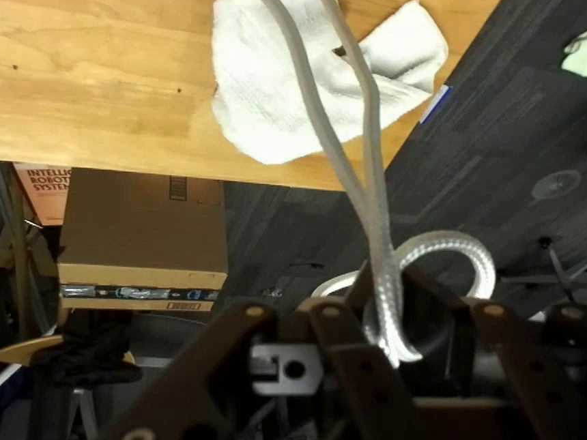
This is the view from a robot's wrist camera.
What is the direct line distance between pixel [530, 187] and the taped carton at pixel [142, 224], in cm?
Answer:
196cm
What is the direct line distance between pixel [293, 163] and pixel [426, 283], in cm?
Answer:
54cm
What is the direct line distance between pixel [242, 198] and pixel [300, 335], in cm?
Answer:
207cm
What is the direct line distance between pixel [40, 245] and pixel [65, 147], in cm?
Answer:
154cm
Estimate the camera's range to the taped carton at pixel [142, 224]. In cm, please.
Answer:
106cm
